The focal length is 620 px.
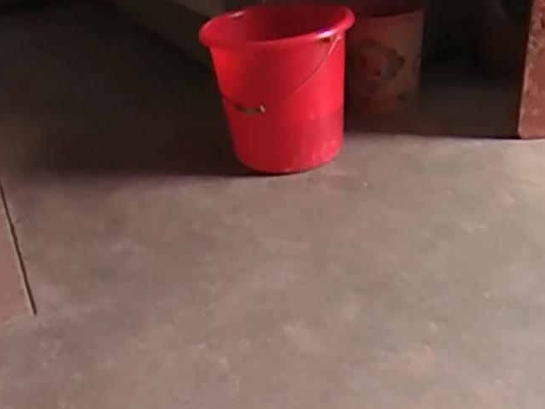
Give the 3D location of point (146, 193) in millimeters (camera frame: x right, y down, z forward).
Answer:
(-308, -26, 1527)

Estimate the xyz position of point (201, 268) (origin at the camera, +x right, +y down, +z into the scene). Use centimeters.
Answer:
(-14.1, 12.7, 124.8)

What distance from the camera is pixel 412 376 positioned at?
956 millimetres

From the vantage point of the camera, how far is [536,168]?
1.443m

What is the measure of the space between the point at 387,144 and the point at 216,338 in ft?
2.763

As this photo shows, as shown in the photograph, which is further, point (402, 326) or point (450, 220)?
point (450, 220)

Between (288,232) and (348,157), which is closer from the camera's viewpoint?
(288,232)

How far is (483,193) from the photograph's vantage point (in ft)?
4.526

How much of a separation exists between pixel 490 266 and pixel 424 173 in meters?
0.381

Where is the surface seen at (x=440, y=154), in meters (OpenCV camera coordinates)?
(0.423, -0.126, 1.573)

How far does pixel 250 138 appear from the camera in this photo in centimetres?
150.3

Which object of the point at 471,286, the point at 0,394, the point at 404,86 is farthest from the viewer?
the point at 404,86

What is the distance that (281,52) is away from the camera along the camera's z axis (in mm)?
1384

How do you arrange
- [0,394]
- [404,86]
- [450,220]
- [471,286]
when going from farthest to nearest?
[404,86], [450,220], [471,286], [0,394]

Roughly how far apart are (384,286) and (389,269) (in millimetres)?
51

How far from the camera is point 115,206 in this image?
1.478 m

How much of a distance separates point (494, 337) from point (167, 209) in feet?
2.511

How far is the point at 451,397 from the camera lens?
0.918 meters

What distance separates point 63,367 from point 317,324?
43.1 cm

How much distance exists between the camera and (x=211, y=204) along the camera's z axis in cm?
146.4

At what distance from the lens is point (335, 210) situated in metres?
1.399

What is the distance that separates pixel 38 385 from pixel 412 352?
0.598 meters

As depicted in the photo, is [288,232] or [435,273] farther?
[288,232]
